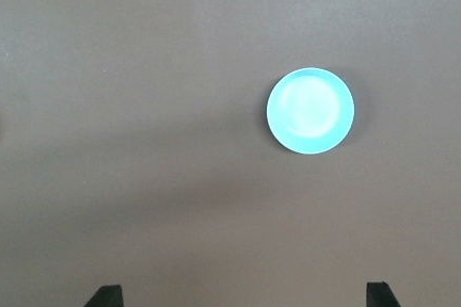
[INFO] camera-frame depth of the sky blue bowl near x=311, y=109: 60 cm
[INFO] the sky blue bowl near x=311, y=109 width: 12 cm
